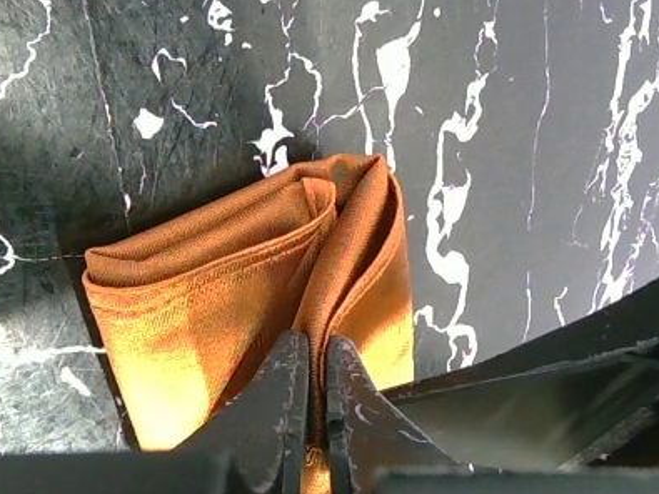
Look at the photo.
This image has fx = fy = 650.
Which one's further back, pixel (x=59, y=54) or pixel (x=598, y=171)?
A) pixel (x=598, y=171)
B) pixel (x=59, y=54)
=> A) pixel (x=598, y=171)
Are the camera and pixel (x=397, y=234) separated by more than 0.07 metres?
A) Yes
B) No
=> A) Yes
Estimate the distance between the camera and pixel (x=444, y=49).
A) 0.207 metres
B) 0.101 metres
=> A) 0.207 metres
Between pixel (x=598, y=171) and pixel (x=39, y=366), how far is it?
A) 0.256 metres
B) 0.177 metres
=> A) 0.256 metres
What's the depth to pixel (x=69, y=321)?
A) 0.151 metres
B) 0.322 metres
C) 0.685 metres
=> A) 0.151 metres
